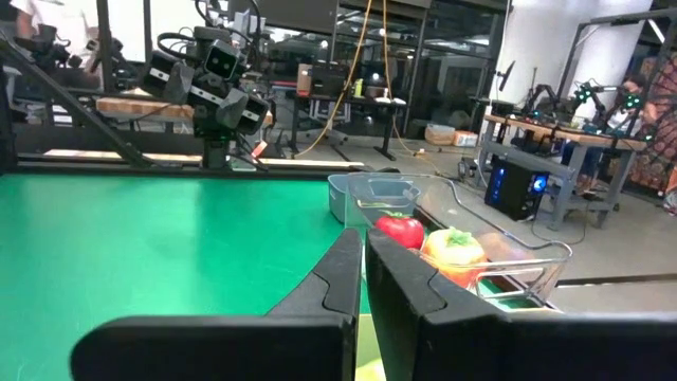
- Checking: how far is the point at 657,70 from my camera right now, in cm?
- I'd say 329.5 cm.
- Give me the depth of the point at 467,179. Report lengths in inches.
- Looks like 146.1 in.
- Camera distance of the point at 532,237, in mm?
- Depth: 2676 mm.
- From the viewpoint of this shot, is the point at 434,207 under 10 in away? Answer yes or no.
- no
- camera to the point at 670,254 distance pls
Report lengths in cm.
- It's 270.9 cm away.
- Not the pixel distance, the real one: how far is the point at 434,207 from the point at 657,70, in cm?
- Around 411.1 cm.
